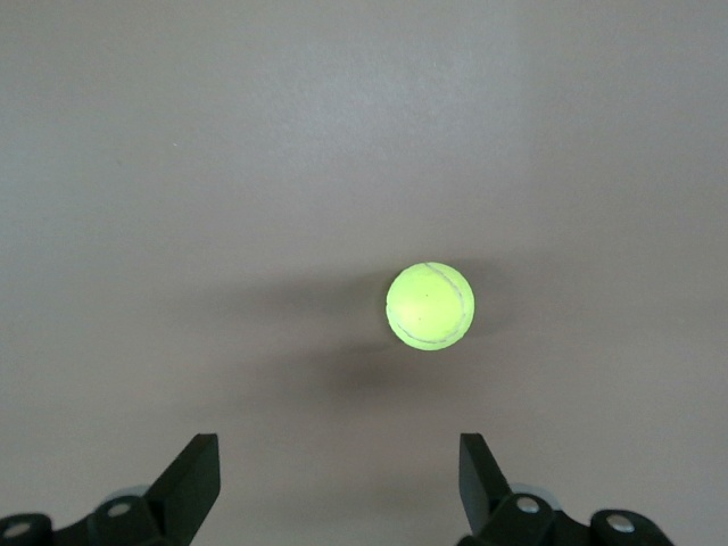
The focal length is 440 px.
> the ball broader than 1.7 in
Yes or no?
yes
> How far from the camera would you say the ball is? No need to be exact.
From where the picture was taken, the ball is about 12 in away.
